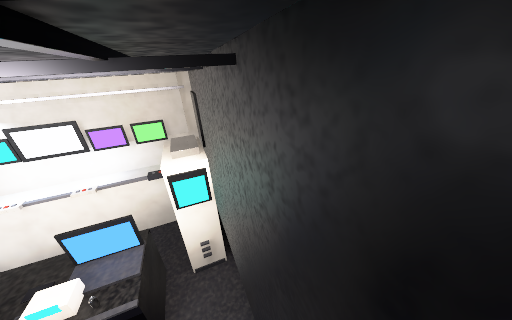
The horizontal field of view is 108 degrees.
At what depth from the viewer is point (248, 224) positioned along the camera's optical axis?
148.6cm

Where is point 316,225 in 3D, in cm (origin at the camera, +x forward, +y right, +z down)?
(55.8, 18.1, 19.6)

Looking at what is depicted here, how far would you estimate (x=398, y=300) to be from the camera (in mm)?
350

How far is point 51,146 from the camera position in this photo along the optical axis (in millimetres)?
3429

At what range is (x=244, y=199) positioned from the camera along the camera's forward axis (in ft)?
4.674

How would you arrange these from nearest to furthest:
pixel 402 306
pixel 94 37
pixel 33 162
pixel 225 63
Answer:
pixel 402 306, pixel 94 37, pixel 225 63, pixel 33 162

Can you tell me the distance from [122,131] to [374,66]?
4526 millimetres

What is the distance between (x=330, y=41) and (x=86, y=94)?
4.454m

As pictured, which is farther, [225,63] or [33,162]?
[33,162]

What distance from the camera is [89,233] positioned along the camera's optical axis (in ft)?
6.804

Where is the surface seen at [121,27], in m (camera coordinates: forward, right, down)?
(0.468, -0.337, -0.332)

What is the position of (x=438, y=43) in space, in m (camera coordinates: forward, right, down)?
(0.222, 0.218, -0.139)

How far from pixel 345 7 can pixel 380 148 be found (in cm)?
25.1

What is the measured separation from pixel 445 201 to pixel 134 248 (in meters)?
2.952

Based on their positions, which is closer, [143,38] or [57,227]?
[143,38]

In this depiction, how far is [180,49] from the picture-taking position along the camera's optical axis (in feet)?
3.234

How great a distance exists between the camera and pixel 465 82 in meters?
0.209

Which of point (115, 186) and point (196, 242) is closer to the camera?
point (196, 242)

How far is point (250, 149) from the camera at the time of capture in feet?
3.310

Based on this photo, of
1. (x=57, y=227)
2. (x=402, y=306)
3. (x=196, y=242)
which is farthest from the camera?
(x=57, y=227)

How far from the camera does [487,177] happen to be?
20.8 cm

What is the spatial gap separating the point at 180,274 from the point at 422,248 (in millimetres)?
3567

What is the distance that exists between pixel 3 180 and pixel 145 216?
260.4 cm
